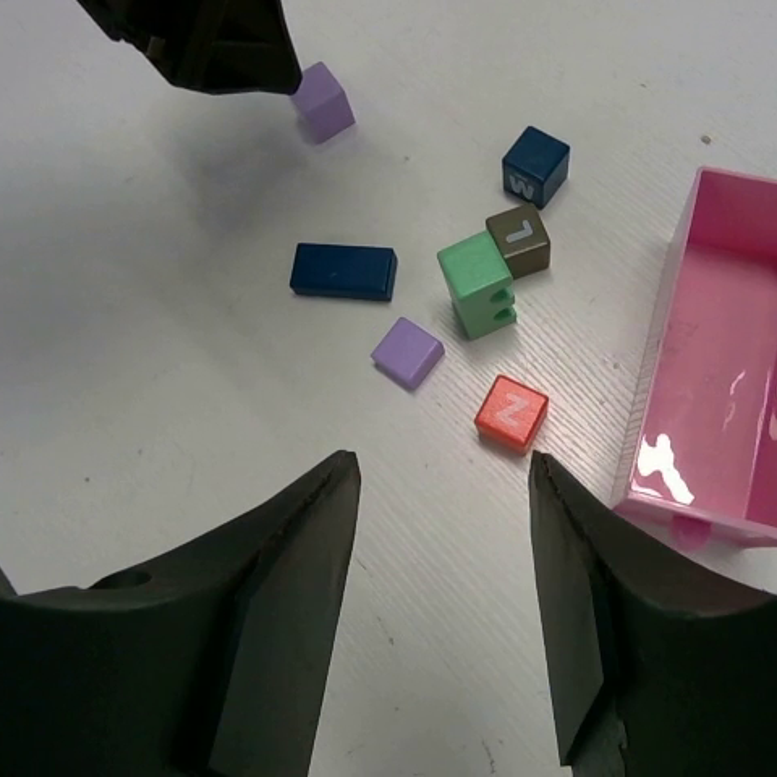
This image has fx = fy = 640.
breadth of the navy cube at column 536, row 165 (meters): 0.038
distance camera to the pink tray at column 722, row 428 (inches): 13.4
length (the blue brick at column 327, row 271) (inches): 2.4
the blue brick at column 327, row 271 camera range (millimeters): 375
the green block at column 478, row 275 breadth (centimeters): 3.0
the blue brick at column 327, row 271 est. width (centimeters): 3.1
